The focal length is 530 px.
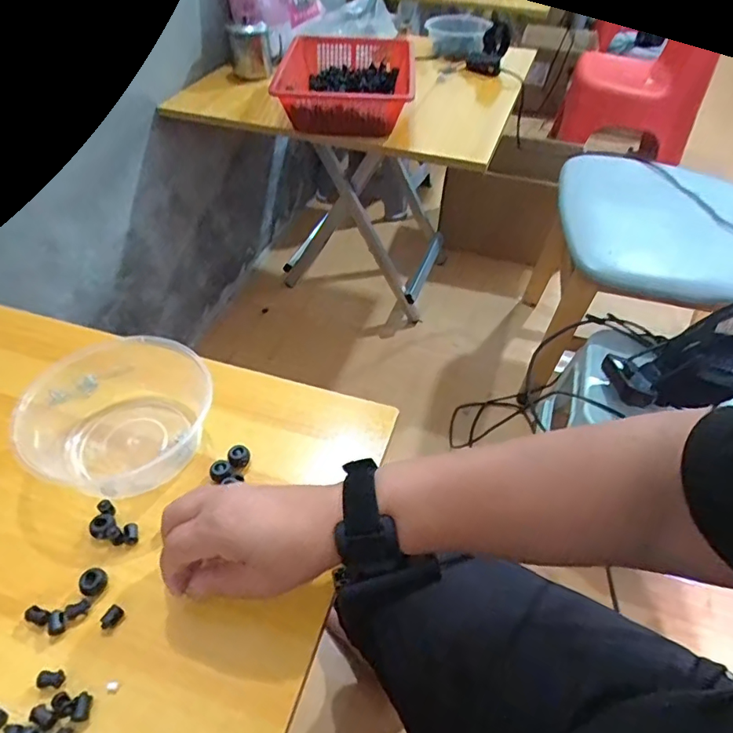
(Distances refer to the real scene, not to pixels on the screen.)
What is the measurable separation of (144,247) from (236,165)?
0.399 meters

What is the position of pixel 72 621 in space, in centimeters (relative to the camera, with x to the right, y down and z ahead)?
(-19.4, 16.8, 34.7)

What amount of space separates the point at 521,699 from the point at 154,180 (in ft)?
3.303

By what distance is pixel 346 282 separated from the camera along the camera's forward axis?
1348 millimetres

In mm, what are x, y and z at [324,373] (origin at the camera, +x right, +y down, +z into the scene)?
(-108, 19, 1360)

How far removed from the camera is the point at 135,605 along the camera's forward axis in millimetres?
356

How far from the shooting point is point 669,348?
0.787m

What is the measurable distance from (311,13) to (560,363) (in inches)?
38.15

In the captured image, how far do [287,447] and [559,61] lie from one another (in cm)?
249.0

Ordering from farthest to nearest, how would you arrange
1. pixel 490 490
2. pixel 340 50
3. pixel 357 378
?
pixel 357 378, pixel 340 50, pixel 490 490

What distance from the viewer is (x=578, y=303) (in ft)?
3.657

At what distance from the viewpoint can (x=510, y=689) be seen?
38.2 cm

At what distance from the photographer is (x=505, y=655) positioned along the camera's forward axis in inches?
15.23

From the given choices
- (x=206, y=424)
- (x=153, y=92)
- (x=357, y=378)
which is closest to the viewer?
(x=206, y=424)

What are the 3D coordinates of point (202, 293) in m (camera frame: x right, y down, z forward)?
(-0.402, -0.178, 1.295)

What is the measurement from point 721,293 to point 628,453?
0.771m

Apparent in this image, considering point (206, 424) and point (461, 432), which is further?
point (461, 432)

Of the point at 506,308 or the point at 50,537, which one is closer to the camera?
the point at 50,537

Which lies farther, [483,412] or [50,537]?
[483,412]

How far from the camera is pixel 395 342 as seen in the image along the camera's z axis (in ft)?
4.197

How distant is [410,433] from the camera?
3.384 ft

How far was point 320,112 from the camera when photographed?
851 millimetres

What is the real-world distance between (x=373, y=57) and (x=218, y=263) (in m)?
0.597
